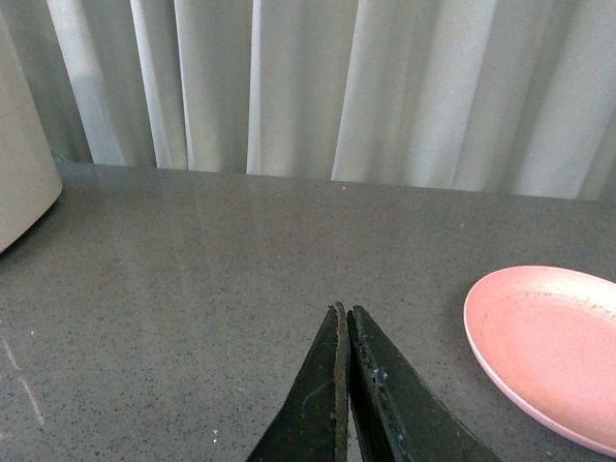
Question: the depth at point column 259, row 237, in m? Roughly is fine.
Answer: 0.58 meters

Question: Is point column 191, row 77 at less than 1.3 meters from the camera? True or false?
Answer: true

